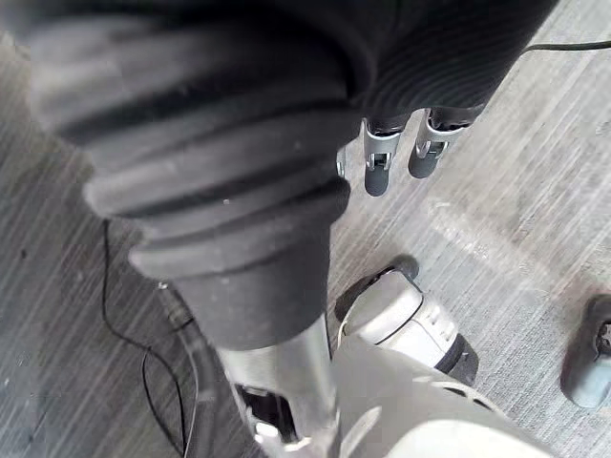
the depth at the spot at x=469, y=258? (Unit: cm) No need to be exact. 54
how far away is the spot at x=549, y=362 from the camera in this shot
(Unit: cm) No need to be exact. 54
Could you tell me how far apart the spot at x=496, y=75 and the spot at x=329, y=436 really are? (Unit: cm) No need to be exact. 12
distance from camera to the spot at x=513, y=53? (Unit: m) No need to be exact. 0.08
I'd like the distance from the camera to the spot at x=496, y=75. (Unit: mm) 85
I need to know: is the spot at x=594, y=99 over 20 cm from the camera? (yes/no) yes
